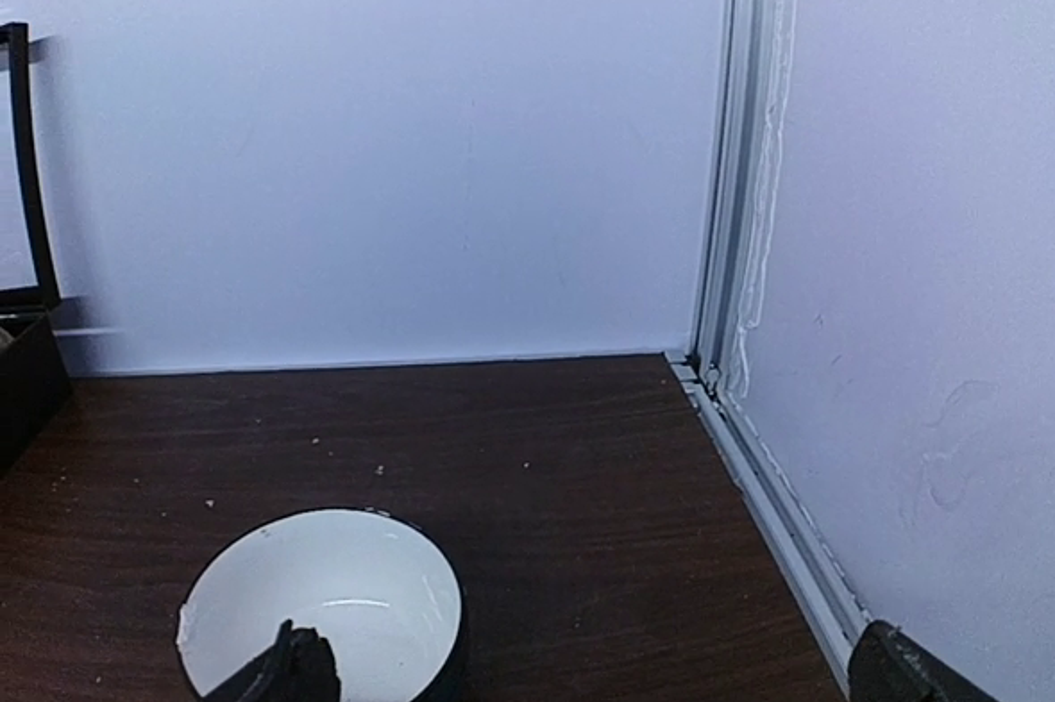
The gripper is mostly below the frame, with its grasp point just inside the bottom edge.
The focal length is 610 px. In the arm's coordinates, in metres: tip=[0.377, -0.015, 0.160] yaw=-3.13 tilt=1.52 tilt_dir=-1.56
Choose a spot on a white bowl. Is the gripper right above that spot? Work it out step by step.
White bowl: at (360, 577)
Where the gripper would land: below the image
Offset right in the image ≈ -0.096 m
Offset up in the image ≈ 0.108 m
Image right, in the arm's axes = (cos(yaw), sin(yaw)) = (cos(-3.13), sin(-3.13)) = (-1.000, -0.012)
Image up, in the arm's axes = (-sin(yaw), cos(yaw)) = (0.012, -1.000)
Move = offset right · image right + offset up · image up = -0.096 · (-1.000, -0.012) + 0.108 · (0.012, -1.000) = (0.097, -0.107) m
Goal = tip + move = (0.377, -0.015) + (0.097, -0.107) = (0.474, -0.122) m
Length of the move = √(0.097² + (-0.107)²) = 0.144 m
Lined up (within 0.02 m)? 0.144 ≥ 0.02, so no
